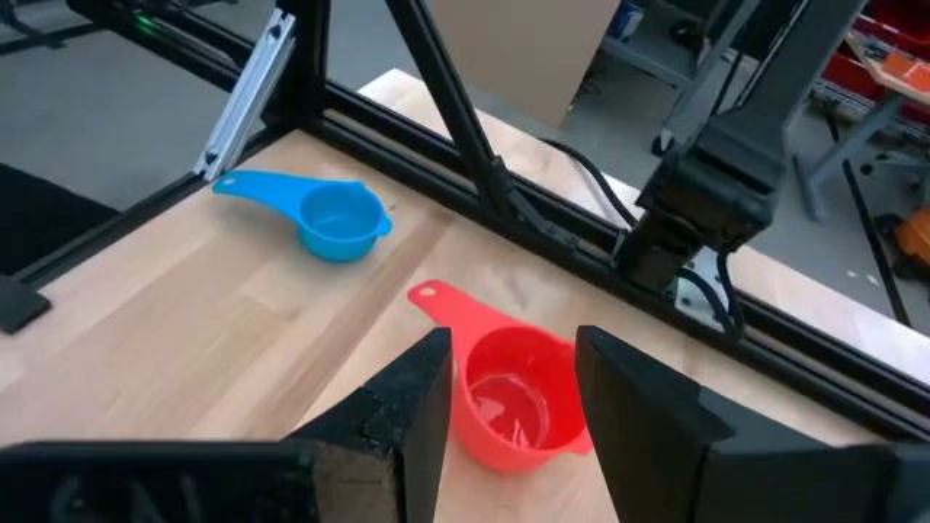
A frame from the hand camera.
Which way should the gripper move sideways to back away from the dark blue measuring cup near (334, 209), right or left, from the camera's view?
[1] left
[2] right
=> [2]
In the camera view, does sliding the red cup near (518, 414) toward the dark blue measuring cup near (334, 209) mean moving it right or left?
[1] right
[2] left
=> [2]
